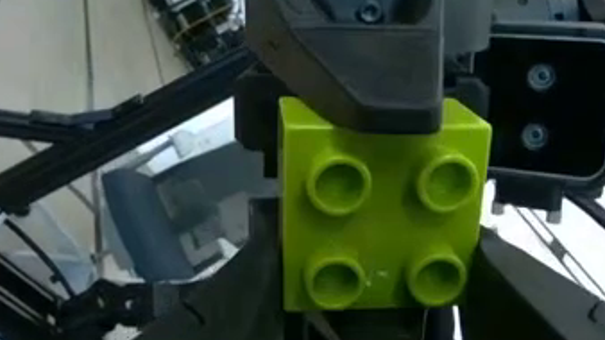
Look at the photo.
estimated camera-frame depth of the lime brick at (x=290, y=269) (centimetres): 9.1
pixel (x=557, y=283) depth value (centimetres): 8.0
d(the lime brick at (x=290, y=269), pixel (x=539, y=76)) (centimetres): 11.6
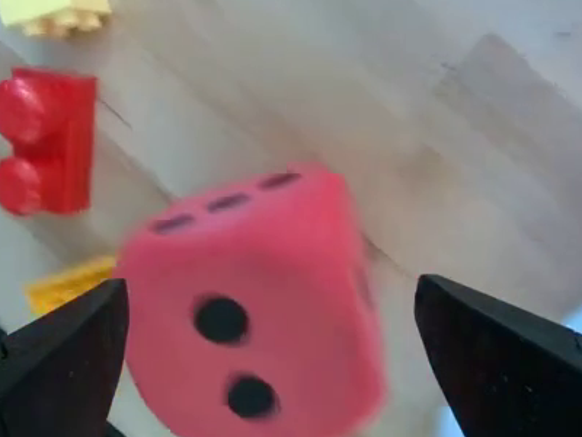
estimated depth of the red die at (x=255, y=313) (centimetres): 13.5
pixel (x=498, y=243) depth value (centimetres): 20.1
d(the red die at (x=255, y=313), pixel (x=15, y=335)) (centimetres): 7.3
